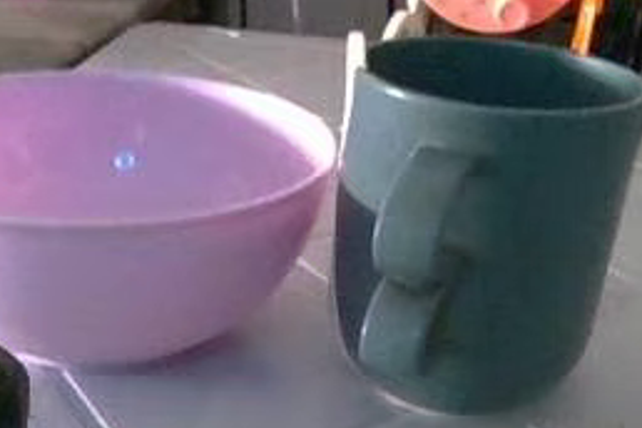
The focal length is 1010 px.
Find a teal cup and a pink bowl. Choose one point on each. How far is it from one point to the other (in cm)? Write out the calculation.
Teal cup: at (491, 150), depth ≈ 23.6 cm
Pink bowl: at (108, 250), depth ≈ 24.5 cm
Offset across the image ≈ 9.4 cm
Depth offset = 24.5 − 23.6 = 0.9 cm
Distance = √(offset across the image² + depth offset²) = √(9.4² + 0.9²) = 9.4 cm
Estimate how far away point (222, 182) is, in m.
0.350
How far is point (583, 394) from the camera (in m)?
0.304
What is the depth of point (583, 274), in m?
0.258
